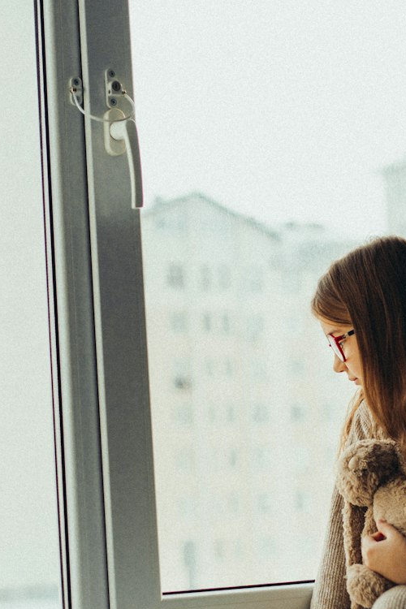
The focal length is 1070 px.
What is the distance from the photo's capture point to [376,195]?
5.14 ft

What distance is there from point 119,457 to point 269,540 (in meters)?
0.26

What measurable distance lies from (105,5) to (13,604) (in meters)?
0.76

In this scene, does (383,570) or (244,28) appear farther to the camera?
(244,28)

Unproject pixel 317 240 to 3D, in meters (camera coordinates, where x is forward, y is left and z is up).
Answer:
(1.52, -0.16, 0.09)

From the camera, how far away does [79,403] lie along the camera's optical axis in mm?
1331

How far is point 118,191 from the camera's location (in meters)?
1.38

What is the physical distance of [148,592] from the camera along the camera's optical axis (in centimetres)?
132

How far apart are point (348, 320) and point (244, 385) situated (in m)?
0.18

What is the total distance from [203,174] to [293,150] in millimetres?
147

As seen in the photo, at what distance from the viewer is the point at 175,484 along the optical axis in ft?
4.55

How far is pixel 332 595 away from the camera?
1.36 metres

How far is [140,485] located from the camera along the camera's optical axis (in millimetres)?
1337

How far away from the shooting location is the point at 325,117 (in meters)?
1.55

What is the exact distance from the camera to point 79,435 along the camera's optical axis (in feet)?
4.35

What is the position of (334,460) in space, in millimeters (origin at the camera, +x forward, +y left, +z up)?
(1496, -186, -222)

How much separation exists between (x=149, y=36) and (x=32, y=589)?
28.9 inches

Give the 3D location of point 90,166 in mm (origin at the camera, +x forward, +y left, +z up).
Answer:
(1373, 142, 174)

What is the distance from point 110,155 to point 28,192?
0.37 ft
